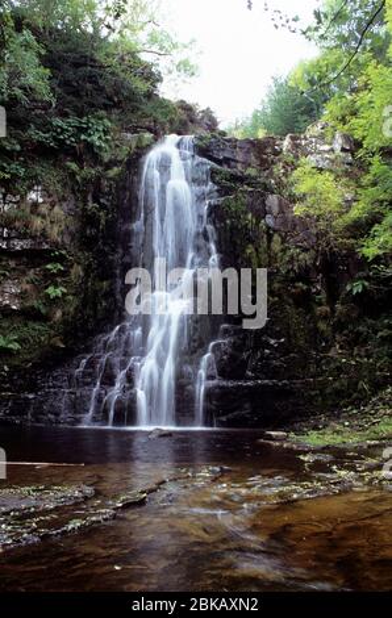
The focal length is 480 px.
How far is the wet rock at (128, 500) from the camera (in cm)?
409.0
